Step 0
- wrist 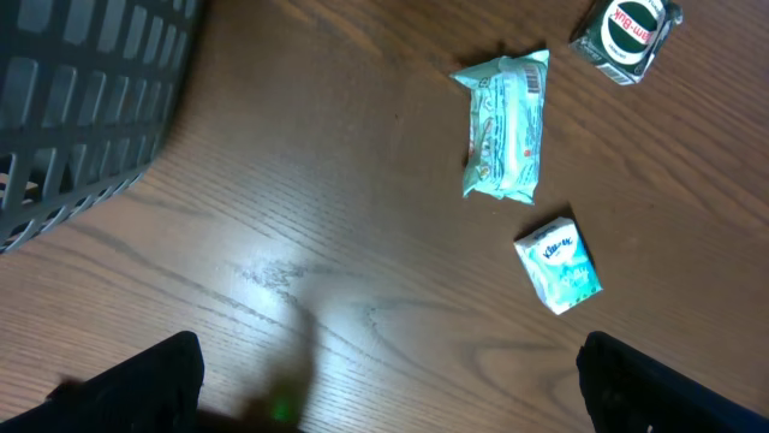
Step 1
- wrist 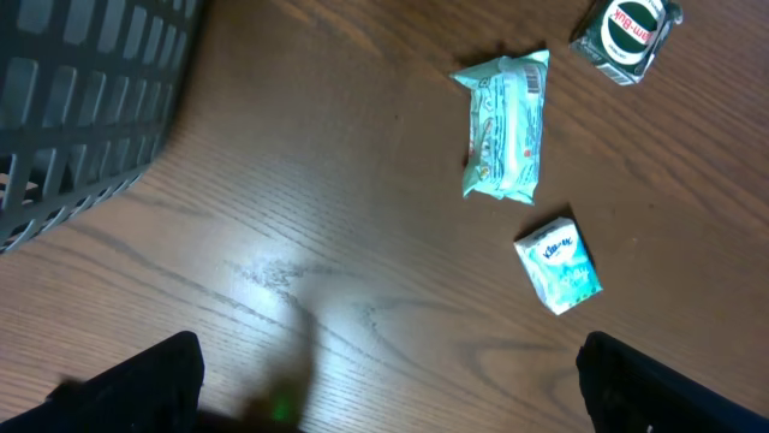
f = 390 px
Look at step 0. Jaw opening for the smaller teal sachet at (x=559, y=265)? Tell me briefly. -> 5.4 cm, roughly.
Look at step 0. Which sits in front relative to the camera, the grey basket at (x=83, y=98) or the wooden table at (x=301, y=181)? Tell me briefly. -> The grey basket, by the look of it.
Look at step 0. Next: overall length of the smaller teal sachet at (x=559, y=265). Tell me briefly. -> Estimated 7.6 cm.
